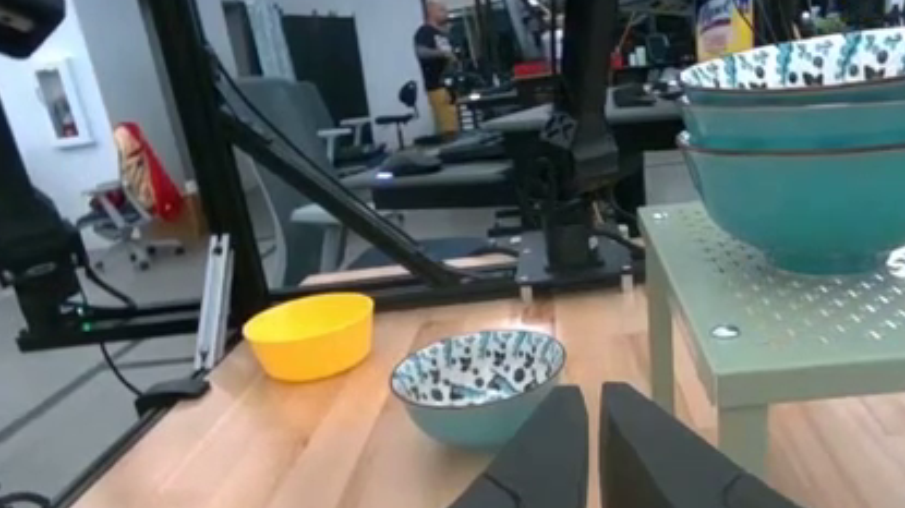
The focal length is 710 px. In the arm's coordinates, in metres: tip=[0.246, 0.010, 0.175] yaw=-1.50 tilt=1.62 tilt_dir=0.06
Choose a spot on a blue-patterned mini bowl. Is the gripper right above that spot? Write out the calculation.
Blue-patterned mini bowl: at (777, 127)
Going straight down, the gripper lands: below the image
Error right in the image ≈ 0.076 m
Error up in the image ≈ 0.144 m
Image right, in the arm's axes = (cos(yaw), sin(yaw)) = (cos(-1.50), sin(-1.50)) = (0.071, -0.997)
Image up, in the arm's axes = (-sin(yaw), cos(yaw)) = (0.997, 0.071)
Move = error right * image right + error up * image up = 0.076 * (0.071, -0.997) + 0.144 * (0.997, 0.071) = (0.149, -0.066) m
New position = tip + move = (0.246, 0.010) + (0.149, -0.066) = (0.395, -0.056) m
Distance to move = sqrt(0.149^2 + (-0.066)^2) = 0.163 m
Lined up (within 0.02 m)? 0.163 >= 0.02, so no
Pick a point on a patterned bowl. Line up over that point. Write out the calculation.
Patterned bowl: at (472, 384)
Going straight down, the gripper lands: below the image
Error right in the image ≈ -0.070 m
Error up in the image ≈ 0.378 m
Image right, in the arm's axes = (cos(yaw), sin(yaw)) = (cos(-1.50), sin(-1.50)) = (0.071, -0.997)
Image up, in the arm's axes = (-sin(yaw), cos(yaw)) = (0.997, 0.071)
Move = error right * image right + error up * image up = -0.070 * (0.071, -0.997) + 0.378 * (0.997, 0.071) = (0.372, 0.097) m
New position = tip + move = (0.246, 0.010) + (0.372, 0.097) = (0.618, 0.107) m
Distance to move = sqrt(0.372^2 + 0.097^2) = 0.384 m
Lined up before moving (within 0.02 m)? 0.384 >= 0.02, so no
